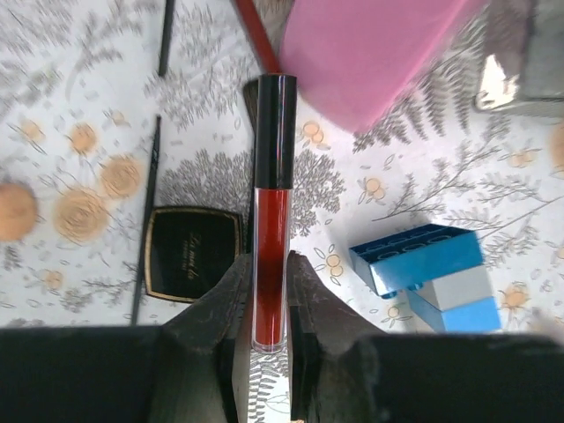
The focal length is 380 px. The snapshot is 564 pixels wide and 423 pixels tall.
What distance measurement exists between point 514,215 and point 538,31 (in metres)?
0.13

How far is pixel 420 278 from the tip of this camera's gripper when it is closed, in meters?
0.10

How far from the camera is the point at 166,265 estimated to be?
0.840 ft

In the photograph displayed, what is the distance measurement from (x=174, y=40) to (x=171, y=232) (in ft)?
0.45

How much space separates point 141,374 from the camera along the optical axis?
0.107 feet

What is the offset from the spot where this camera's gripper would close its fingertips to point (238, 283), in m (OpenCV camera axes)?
(-0.009, 0.000, -0.042)

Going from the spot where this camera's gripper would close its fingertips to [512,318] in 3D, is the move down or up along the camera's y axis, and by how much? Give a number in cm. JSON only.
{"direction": "down", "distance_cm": 5.9}

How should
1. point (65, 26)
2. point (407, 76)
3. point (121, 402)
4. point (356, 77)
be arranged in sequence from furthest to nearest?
point (65, 26), point (356, 77), point (407, 76), point (121, 402)

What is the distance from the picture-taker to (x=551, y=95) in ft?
0.89

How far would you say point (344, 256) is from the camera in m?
0.28

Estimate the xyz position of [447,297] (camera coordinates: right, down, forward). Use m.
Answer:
(0.093, 0.048, 0.211)

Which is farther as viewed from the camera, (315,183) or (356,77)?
(315,183)

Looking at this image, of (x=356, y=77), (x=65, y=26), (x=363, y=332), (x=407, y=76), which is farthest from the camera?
(x=65, y=26)

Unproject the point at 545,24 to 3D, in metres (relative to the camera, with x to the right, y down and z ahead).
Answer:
(0.188, -0.133, 0.269)

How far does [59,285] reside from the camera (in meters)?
0.28

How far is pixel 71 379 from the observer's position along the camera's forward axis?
31 mm

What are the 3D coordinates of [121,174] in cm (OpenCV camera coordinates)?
(-11.6, -2.7, 27.3)

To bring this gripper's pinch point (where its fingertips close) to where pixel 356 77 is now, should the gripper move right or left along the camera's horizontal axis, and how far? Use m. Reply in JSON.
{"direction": "right", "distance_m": 0.043}

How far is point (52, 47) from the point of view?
26.9cm

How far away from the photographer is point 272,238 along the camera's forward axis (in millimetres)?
134

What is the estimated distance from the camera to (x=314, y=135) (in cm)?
27.2

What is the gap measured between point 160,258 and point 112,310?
0.204 feet

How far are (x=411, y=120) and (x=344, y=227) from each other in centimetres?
9.1

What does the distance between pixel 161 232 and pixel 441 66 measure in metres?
0.23

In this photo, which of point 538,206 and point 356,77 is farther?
point 538,206

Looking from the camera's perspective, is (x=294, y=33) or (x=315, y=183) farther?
(x=315, y=183)

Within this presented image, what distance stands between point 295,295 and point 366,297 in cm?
19.2
